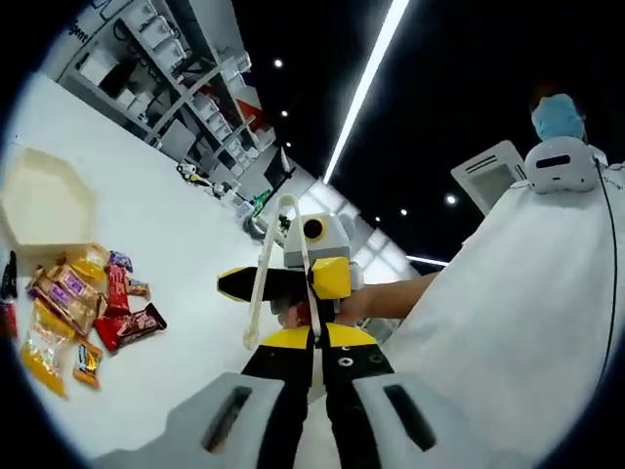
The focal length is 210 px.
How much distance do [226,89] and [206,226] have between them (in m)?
2.560

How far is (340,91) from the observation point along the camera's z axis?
113.74 inches

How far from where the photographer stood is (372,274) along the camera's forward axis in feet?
19.202

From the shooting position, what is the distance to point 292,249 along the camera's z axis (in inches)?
9.45

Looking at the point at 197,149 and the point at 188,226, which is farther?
the point at 197,149

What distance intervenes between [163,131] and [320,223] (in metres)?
2.555

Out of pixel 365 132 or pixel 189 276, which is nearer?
pixel 189 276

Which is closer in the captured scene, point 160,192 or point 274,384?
point 274,384

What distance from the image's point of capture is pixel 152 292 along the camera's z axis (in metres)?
0.216

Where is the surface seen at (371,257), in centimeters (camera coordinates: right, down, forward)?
(163.4, 67.5, 596.5)

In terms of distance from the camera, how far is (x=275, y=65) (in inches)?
114.83

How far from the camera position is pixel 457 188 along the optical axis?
298.1cm

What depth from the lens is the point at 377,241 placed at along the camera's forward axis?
239.61 inches

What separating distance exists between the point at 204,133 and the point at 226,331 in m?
3.630

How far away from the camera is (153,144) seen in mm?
1563

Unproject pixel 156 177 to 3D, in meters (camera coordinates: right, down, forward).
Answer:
(-0.612, -0.219, 0.594)

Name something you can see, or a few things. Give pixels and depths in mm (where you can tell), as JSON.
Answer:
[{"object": "cream hexagonal container", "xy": [44, 206]}, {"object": "white table", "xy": [186, 254], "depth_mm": 394}]

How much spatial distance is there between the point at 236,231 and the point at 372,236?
5508 millimetres
